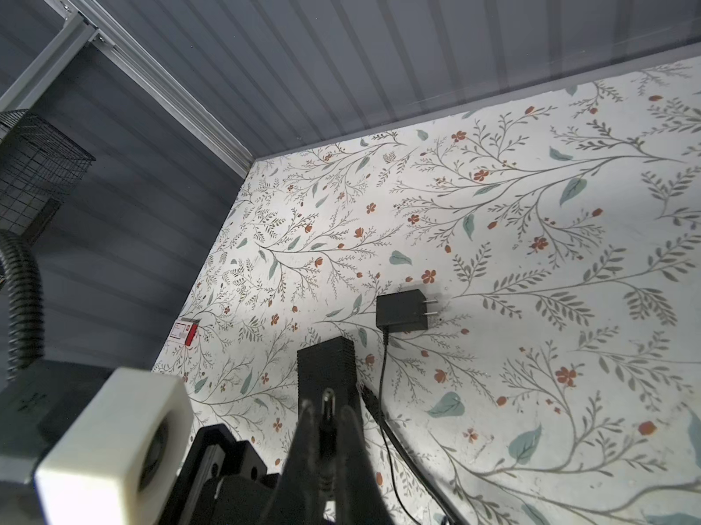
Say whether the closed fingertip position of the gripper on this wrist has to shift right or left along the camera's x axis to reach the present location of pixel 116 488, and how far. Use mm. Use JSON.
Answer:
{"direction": "left", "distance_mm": 45}

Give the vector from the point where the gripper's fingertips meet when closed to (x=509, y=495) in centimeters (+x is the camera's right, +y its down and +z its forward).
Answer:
(12.6, 11.4, 13.8)

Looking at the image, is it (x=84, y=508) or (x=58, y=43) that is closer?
(x=84, y=508)

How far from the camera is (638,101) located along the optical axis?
1.009 feet

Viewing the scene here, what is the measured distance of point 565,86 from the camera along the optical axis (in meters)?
0.356

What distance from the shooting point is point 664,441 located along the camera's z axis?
20.9 centimetres

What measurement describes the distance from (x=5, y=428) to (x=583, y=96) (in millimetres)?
478

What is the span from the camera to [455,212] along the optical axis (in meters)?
0.361

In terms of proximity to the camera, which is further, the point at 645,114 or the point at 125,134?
the point at 125,134

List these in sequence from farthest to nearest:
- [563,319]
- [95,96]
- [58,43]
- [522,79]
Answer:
[95,96] > [58,43] > [522,79] > [563,319]

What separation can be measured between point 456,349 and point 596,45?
358 millimetres

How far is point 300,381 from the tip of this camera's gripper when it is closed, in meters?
0.263

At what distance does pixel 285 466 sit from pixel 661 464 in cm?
26.2

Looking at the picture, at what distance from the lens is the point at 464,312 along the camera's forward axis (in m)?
0.307

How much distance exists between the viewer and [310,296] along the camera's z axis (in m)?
0.424

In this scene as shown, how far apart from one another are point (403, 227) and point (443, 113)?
18.9 centimetres

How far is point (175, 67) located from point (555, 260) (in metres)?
0.717

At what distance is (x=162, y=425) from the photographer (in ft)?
0.265

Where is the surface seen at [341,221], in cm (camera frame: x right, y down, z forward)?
(-1.6, -6.0, 45.8)

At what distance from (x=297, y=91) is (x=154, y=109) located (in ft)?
1.098

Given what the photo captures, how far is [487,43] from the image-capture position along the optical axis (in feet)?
1.237

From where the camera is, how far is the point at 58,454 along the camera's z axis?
6.3 centimetres

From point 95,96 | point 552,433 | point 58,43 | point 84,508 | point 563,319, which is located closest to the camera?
point 84,508

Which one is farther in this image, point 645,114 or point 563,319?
point 645,114

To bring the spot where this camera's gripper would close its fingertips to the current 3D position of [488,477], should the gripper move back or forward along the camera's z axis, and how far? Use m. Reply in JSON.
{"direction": "forward", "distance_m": 0.148}

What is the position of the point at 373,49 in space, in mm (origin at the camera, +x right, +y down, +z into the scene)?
(32, -289, 424)

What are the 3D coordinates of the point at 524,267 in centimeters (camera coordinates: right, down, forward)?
(16.5, 0.4, 29.6)
